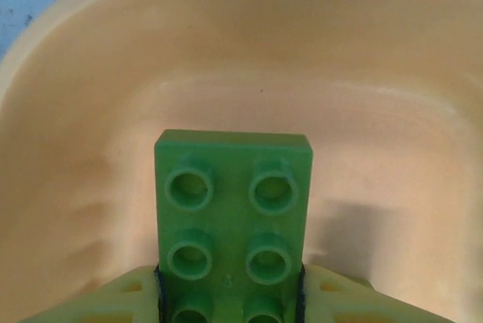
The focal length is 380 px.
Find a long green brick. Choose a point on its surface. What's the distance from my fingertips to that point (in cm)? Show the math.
Where the fingertips would meet: pixel (231, 288), depth ~ 9.3 cm
Long green brick: pixel (231, 189), depth ~ 7.7 cm
Ahead = object depth - fingertip depth = 7.7 - 9.3 = -1.6 cm
Right of the fingertips ~ 0.0 cm
Down from the fingertips ~ -2.6 cm
Total distance = sqrt(ahead**2 + right**2 + down**2) = sqrt((-1.6)**2 + 0.0**2 + (-2.6)**2) = 3.1 cm
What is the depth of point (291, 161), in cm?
7.5
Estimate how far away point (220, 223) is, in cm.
8.0
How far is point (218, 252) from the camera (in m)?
0.082
